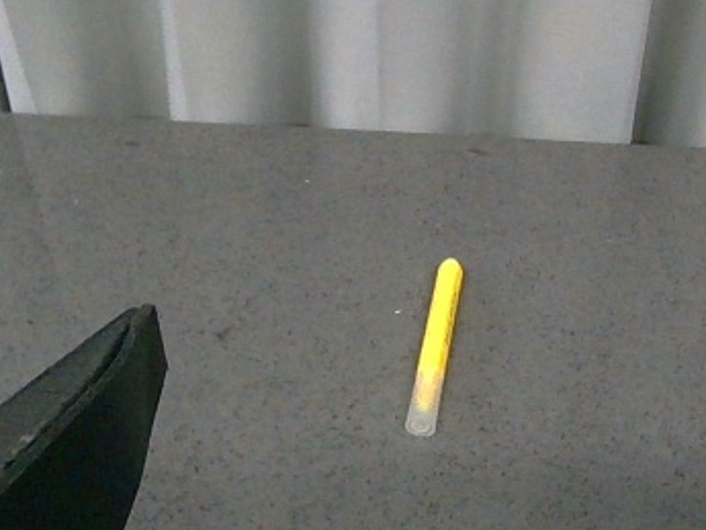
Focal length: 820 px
From the hand camera's perspective, the yellow marker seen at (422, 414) is offset from the gripper centerline by 25.3 centimetres down.
The gripper's remaining advance to be level with the yellow marker is 22.7 centimetres.
The lateral shift required before the jaws line up with the yellow marker is 0.2 centimetres left.
